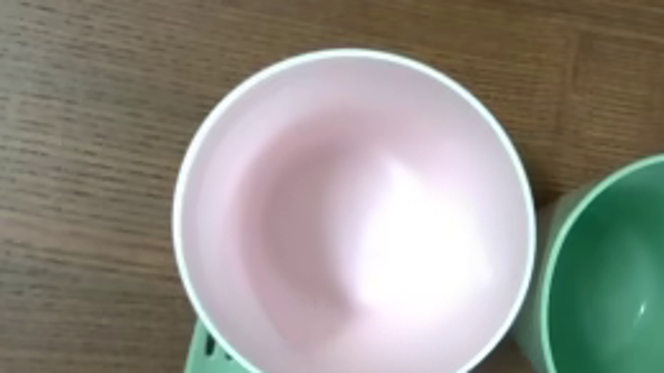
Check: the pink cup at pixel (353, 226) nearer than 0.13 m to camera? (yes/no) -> no
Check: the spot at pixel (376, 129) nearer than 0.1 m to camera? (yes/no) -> no
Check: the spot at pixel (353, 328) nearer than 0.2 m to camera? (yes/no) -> no
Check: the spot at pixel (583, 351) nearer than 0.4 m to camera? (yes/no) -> yes
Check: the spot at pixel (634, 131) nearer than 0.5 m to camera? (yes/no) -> yes
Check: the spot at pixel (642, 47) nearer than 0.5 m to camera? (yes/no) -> yes
